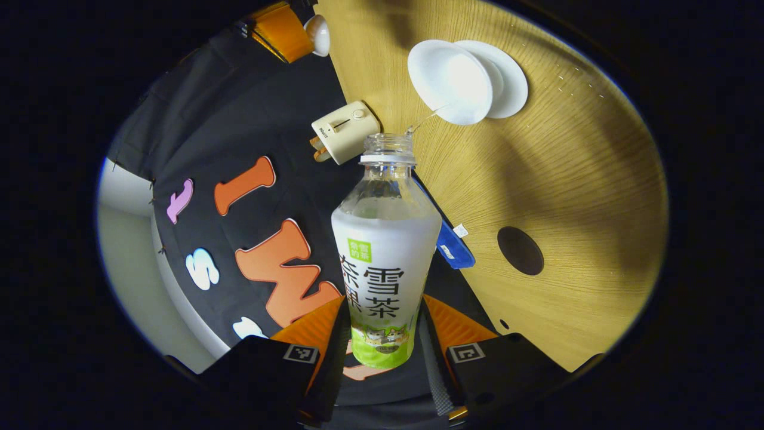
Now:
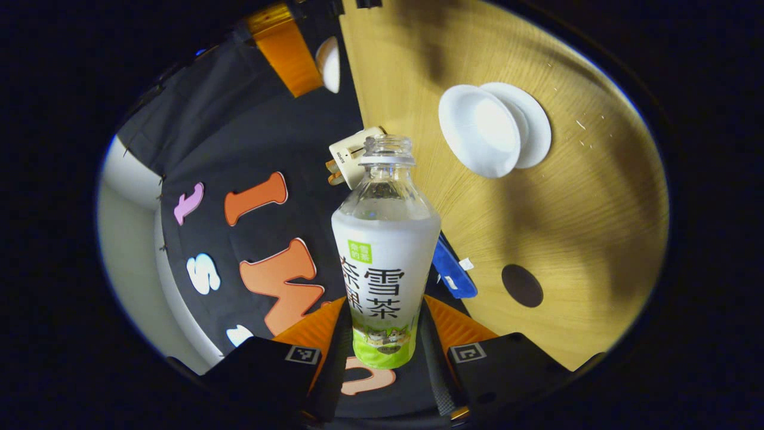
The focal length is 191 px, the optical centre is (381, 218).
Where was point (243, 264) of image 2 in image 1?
[239, 252]
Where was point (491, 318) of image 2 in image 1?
[491, 289]
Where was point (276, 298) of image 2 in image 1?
[274, 284]
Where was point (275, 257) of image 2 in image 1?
[269, 240]
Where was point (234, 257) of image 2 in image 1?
[229, 246]
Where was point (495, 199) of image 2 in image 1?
[480, 157]
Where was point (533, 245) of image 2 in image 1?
[526, 203]
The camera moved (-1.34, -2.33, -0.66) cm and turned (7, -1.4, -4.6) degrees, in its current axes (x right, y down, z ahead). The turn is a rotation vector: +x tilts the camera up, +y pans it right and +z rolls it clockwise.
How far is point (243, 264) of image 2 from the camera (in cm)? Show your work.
In image 1: (239, 252)
Lens distortion: too large to triangulate
Estimated depth: about 52.6 cm
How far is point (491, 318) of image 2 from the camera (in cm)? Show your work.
In image 1: (491, 289)
Lens distortion: too large to triangulate
Estimated depth: about 39.3 cm
